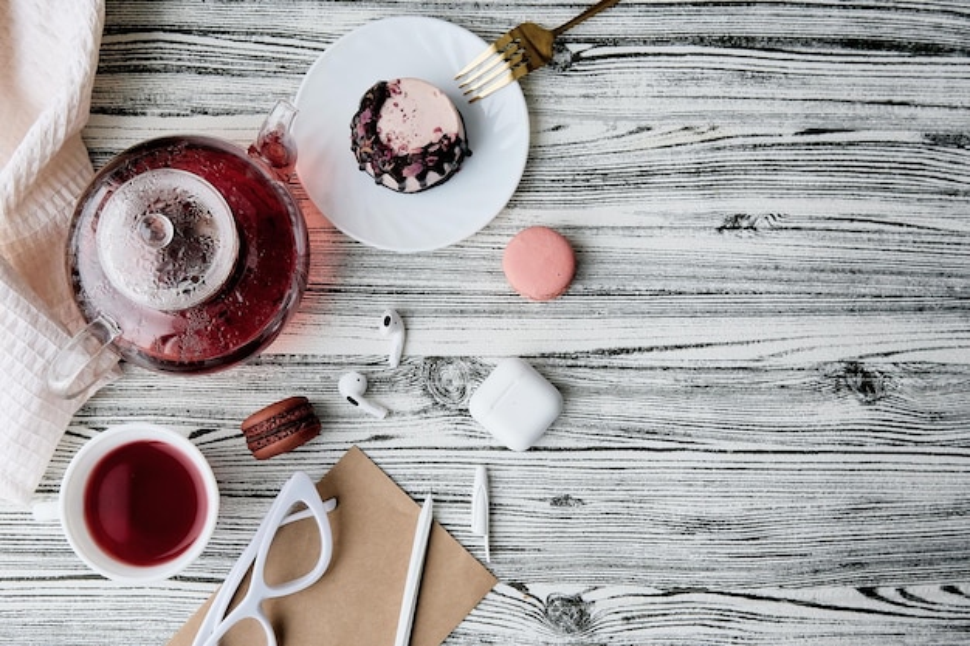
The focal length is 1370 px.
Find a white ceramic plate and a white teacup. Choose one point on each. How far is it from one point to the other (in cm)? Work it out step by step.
White ceramic plate: at (358, 186), depth ≈ 92.1 cm
White teacup: at (138, 502), depth ≈ 91.1 cm
Difference in the image plane ≈ 25.6 cm
Depth difference = 92.1 - 91.1 = 1.0 cm
Total distance = √(difference in the image plane² + depth difference²) = √(25.6² + 1.0²) = 25.6 cm
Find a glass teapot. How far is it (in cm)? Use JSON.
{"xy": [185, 256], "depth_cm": 80.7}
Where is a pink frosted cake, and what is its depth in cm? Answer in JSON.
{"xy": [408, 135], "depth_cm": 89.1}
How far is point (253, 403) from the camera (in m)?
0.945
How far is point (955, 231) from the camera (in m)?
0.966
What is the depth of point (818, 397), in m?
0.963
